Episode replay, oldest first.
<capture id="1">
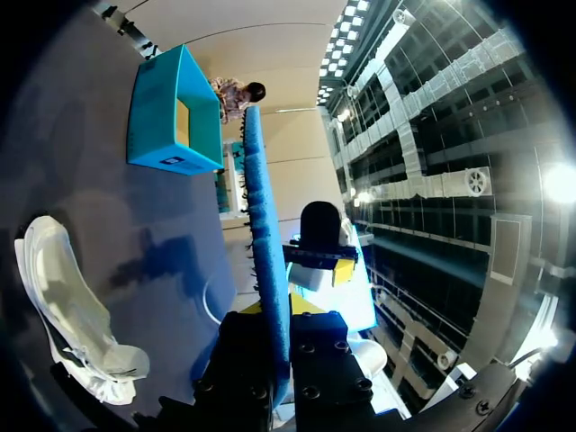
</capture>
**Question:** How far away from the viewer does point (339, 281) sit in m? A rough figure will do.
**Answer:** 0.2

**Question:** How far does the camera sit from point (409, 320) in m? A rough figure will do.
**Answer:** 4.4

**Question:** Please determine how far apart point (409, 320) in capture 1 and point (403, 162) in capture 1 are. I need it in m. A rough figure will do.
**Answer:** 4.8

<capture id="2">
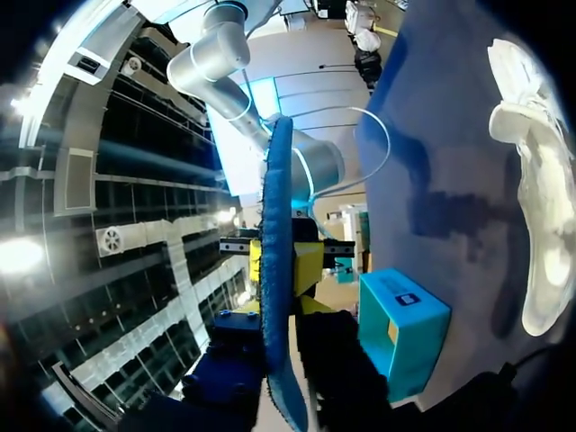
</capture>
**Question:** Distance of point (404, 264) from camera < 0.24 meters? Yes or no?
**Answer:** no

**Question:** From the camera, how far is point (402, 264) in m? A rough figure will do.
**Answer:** 0.5

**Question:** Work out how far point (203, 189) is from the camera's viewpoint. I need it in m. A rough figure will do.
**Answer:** 5.8

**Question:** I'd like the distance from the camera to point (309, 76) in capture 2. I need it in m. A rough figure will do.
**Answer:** 1.8

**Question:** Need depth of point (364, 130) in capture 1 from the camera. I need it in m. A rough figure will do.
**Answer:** 5.4

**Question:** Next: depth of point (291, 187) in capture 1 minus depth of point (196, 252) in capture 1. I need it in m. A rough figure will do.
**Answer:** 1.8

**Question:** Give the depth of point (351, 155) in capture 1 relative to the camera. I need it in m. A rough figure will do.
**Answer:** 6.4

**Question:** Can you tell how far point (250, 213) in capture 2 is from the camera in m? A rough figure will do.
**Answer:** 2.4

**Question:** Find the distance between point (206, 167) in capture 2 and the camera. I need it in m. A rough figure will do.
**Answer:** 5.7

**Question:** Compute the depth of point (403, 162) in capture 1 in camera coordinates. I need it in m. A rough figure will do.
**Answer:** 4.4

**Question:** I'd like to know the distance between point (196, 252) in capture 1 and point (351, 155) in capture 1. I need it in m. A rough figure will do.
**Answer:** 6.9

